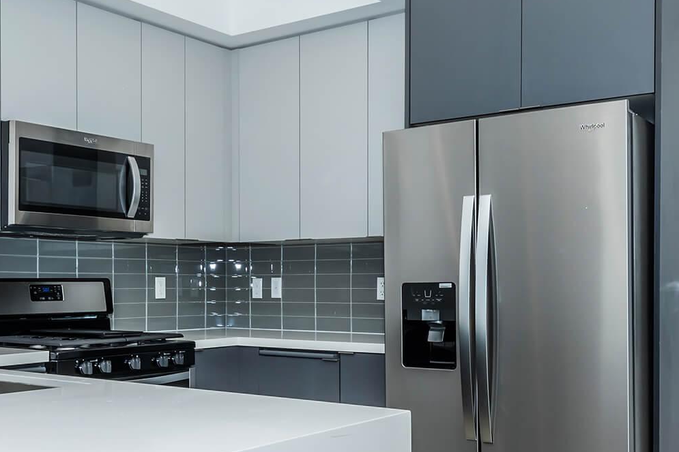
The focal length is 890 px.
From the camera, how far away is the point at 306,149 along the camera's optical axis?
413 centimetres

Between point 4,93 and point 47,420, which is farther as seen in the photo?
point 4,93

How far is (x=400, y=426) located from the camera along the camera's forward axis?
5.29 feet

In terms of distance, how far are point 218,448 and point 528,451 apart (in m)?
1.92

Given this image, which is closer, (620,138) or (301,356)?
(620,138)

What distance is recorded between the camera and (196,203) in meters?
4.11

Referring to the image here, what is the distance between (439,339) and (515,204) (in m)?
0.53

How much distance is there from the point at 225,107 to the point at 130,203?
926mm

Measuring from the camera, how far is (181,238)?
401 centimetres

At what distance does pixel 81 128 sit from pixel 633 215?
208cm

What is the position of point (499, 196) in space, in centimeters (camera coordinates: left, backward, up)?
(-52, -304, 9)

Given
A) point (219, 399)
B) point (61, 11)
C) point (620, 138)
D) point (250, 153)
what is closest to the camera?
point (219, 399)

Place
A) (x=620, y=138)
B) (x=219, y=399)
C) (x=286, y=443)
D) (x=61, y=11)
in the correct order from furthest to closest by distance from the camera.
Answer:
(x=61, y=11), (x=620, y=138), (x=219, y=399), (x=286, y=443)

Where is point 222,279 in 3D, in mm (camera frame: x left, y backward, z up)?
(621, -4677, -285)

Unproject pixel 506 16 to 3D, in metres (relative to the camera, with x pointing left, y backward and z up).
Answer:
(-0.56, -3.25, 0.71)

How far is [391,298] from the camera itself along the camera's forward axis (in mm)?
3269

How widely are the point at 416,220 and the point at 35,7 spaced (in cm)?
164

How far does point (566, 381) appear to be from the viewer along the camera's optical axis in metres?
2.89

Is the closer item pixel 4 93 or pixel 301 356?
pixel 4 93

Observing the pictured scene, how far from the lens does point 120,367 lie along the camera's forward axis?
314 cm

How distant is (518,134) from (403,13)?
1.11 m

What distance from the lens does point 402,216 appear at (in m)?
3.26

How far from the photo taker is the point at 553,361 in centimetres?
292
